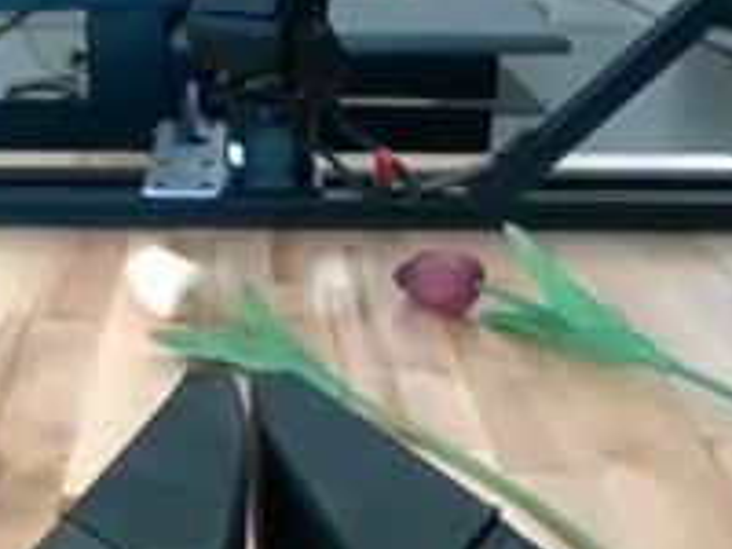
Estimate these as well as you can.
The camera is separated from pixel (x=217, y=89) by 77.1 centimeters.
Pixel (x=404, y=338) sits 62.0 centimeters from the camera.
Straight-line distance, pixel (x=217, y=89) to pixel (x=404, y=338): 24.4 centimeters.
